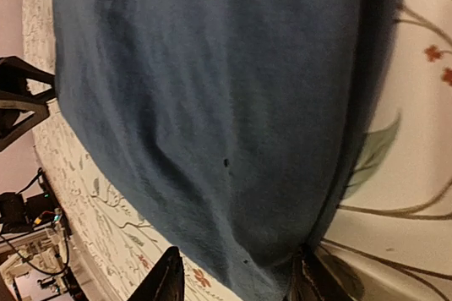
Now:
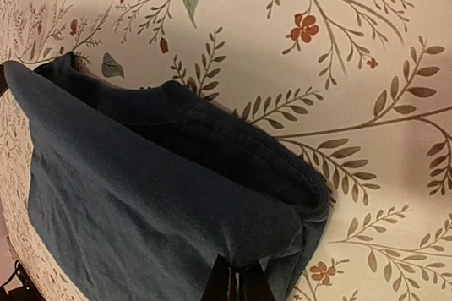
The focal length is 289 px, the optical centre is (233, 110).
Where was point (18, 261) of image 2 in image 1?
[41, 168]
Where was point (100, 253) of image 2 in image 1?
[95, 84]
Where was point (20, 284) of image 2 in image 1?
[40, 191]
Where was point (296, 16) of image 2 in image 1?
out of view
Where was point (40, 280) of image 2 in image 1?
[56, 182]
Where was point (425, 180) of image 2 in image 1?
out of view
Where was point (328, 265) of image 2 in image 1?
out of view
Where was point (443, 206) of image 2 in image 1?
out of view
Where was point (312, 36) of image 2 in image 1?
out of view
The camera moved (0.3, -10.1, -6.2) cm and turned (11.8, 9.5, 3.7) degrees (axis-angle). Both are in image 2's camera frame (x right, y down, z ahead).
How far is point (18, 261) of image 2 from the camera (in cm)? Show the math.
Same point in image 1: (41, 168)
Lens distortion: too large to triangulate
Depth by eye: about 52.2 cm
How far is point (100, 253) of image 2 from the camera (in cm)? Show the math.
Same point in image 1: (95, 84)
Lens distortion: too large to triangulate
Depth by eye: about 21.1 cm
